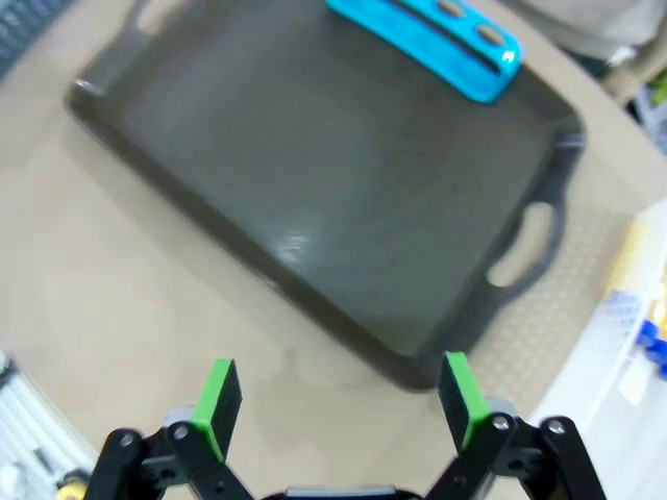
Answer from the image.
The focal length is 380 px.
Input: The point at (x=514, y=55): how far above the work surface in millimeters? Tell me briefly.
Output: It's 59 millimeters up.
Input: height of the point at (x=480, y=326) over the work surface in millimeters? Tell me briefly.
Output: Its height is 26 millimeters.
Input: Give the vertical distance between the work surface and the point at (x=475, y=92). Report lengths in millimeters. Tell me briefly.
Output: It's 15 millimeters up.
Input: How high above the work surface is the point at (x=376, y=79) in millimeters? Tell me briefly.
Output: It's 0 millimeters up.
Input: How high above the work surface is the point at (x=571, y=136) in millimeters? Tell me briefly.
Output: It's 18 millimeters up.
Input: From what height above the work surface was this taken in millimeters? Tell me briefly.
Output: The camera is at 272 millimeters.
